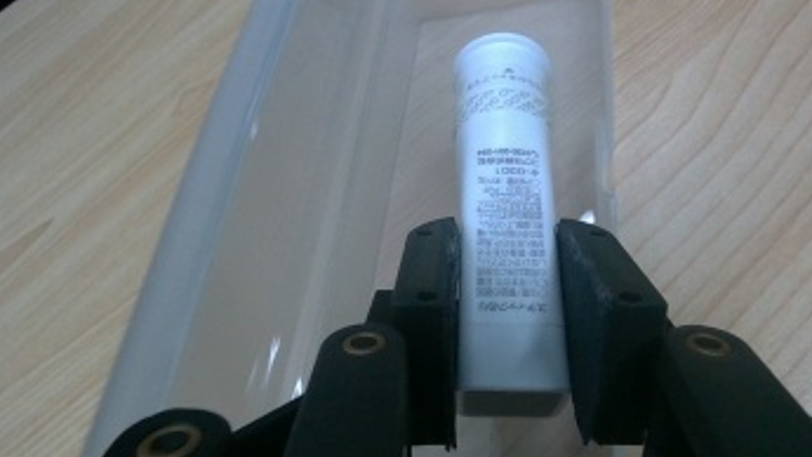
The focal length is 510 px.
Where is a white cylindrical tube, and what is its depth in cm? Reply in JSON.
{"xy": [511, 349], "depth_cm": 9.0}
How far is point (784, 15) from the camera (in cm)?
15.3
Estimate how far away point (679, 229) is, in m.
0.13
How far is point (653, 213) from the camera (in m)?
0.14
